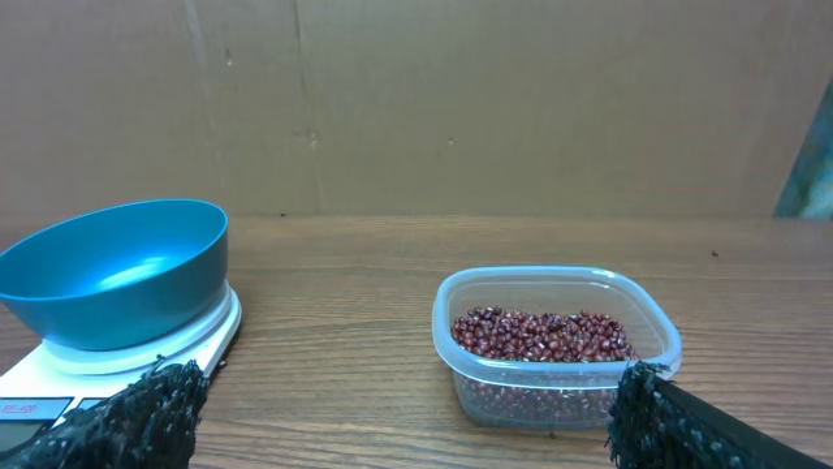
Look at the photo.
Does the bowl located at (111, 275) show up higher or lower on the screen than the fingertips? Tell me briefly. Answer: The bowl located at (111, 275) is higher in the image.
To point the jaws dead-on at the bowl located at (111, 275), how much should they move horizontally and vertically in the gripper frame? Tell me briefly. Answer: It's 29.1 centimetres to the left and 13.3 centimetres down.
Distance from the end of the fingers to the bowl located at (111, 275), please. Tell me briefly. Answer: About 42.1 centimetres.
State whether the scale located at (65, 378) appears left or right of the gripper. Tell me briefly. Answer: Hmm, left.
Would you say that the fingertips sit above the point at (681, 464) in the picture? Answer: Yes.
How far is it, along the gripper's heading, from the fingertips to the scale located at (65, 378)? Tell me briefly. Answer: Something like 16.8 centimetres.
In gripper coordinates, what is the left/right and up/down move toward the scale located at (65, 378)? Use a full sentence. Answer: It's 26.4 centimetres to the left and 16.1 centimetres down in the gripper's frame.
